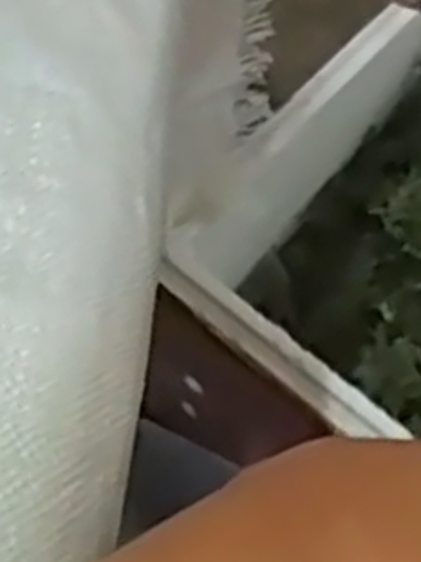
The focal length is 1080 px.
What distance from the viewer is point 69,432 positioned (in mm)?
303

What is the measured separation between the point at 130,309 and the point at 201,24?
1.470ft

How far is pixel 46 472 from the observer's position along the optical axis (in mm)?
294

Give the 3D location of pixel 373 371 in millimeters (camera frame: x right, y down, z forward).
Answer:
(139, 77, 942)

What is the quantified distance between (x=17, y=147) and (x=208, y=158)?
501mm

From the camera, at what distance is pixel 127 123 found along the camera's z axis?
35.0cm

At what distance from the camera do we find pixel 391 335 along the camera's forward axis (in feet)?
3.20

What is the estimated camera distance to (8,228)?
1.060 ft

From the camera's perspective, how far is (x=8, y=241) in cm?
32.1

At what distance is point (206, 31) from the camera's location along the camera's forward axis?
0.74 m

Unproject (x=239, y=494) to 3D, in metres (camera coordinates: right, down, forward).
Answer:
(0.007, 0.051, 0.259)

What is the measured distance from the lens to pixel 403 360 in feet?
3.08

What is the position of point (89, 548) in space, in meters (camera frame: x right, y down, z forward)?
(-0.034, 0.074, 0.298)

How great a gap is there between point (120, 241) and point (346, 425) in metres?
0.47

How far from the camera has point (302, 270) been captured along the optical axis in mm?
1061
